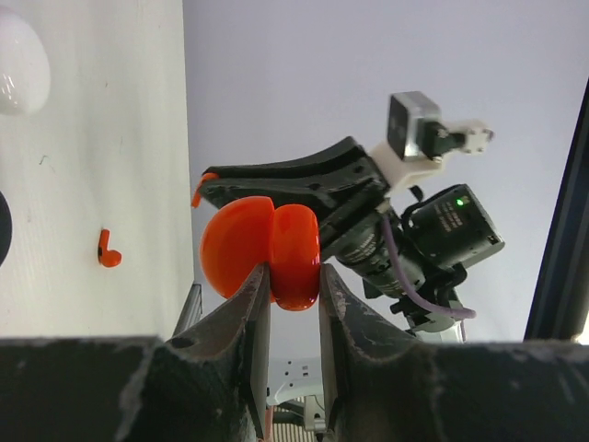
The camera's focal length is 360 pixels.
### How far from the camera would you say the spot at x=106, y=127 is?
approximately 31 centimetres

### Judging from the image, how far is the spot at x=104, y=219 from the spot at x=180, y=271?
approximately 36 centimetres

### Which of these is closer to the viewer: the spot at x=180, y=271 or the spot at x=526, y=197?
the spot at x=180, y=271

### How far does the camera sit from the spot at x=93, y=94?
approximately 29 centimetres

